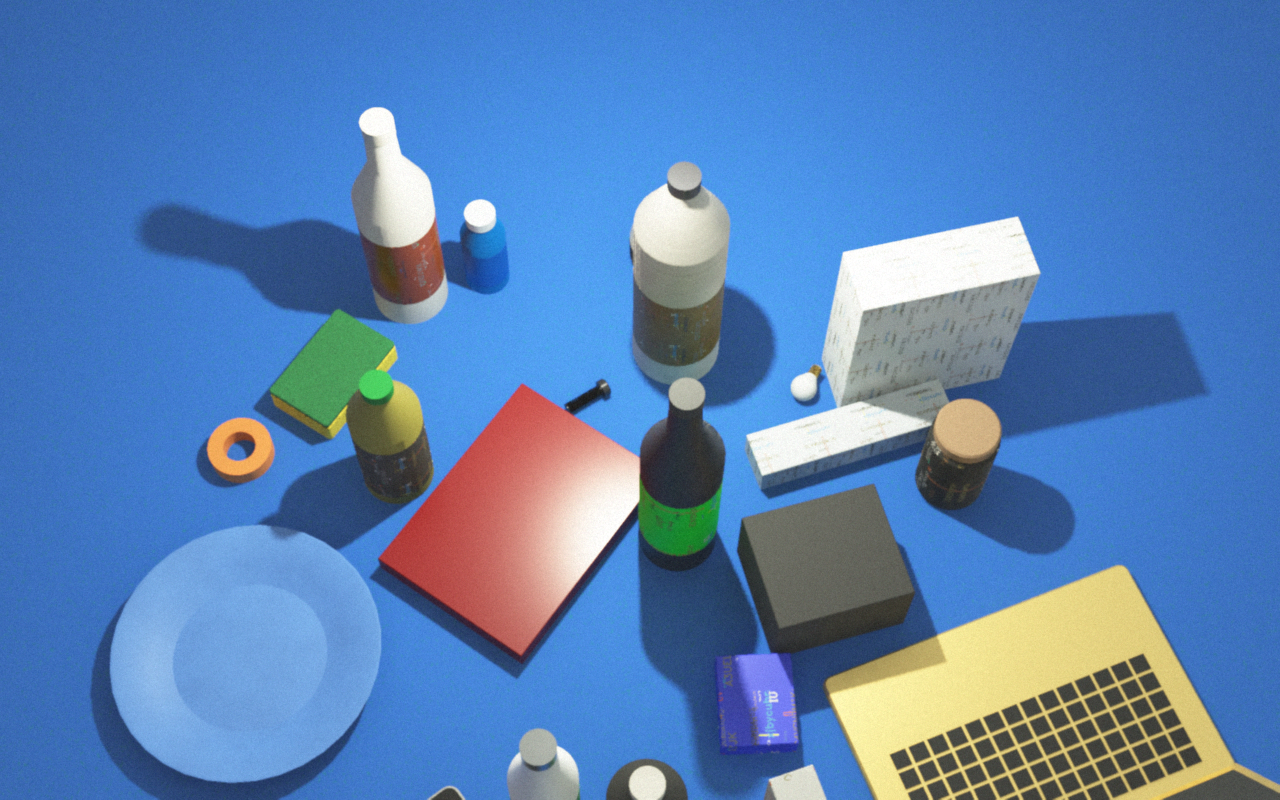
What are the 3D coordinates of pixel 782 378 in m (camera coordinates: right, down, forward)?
(0.145, -0.022, 1.853)

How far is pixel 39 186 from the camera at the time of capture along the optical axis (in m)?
1.951

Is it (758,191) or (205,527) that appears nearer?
(205,527)

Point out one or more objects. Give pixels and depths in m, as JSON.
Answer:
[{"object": "bulb", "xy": [806, 384], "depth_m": 1.821}]

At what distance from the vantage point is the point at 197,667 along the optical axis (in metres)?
1.705

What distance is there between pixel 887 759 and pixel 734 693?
5.95 inches

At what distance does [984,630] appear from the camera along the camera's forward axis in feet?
5.642

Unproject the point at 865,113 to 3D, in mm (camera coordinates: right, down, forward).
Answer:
(248, -315, 2003)

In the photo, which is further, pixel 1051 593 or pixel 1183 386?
pixel 1183 386

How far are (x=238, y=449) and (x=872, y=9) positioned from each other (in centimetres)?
86.4

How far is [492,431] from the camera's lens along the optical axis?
179.6cm

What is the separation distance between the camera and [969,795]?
1.647m

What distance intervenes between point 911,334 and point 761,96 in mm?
419

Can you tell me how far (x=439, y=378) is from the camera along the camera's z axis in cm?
185.0

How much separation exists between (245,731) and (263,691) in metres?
0.040

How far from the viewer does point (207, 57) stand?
2030 mm

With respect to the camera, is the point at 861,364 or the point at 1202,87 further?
the point at 1202,87

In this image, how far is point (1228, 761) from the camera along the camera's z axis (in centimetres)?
166.4
